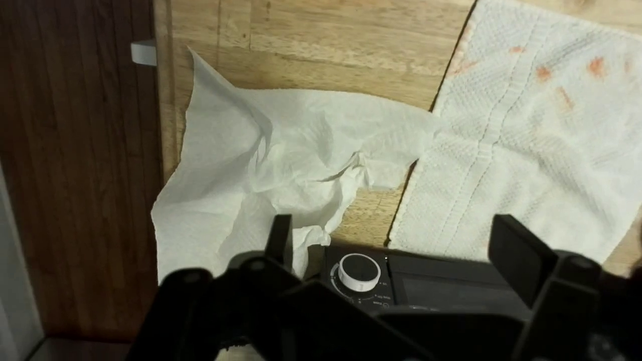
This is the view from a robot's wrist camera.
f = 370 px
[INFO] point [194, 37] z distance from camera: 35cm
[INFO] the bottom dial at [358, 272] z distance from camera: 37cm
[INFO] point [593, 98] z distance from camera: 37cm
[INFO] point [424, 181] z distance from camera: 41cm
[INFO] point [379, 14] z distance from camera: 34cm
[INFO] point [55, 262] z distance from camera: 161cm
